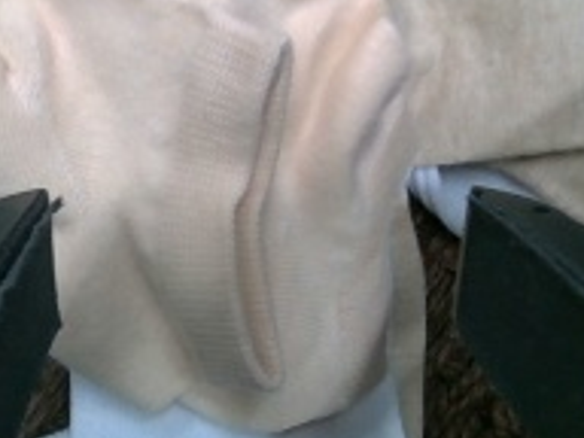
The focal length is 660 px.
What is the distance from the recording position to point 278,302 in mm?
141

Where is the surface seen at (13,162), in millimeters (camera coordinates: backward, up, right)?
(-121, 11, -54)

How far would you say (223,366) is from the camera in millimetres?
139

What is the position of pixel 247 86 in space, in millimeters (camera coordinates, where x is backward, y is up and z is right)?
(-130, 26, -9)

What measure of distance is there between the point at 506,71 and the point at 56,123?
11.6 centimetres

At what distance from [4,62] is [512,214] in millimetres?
92

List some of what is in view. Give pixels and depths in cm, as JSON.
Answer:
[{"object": "beige cloth", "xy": [220, 117], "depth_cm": 13.0}]

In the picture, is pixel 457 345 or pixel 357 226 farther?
pixel 457 345

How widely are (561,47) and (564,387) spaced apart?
0.390 ft

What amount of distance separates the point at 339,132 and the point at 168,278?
0.152 feet

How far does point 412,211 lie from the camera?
0.185 m

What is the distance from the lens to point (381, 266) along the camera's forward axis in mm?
155

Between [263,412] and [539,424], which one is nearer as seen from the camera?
[539,424]

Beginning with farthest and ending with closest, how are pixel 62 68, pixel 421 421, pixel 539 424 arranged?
1. pixel 421 421
2. pixel 62 68
3. pixel 539 424

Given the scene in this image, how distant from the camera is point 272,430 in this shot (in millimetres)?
146

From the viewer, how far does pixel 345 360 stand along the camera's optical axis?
149 mm

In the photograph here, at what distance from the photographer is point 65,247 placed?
0.129 m

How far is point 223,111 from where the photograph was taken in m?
0.130
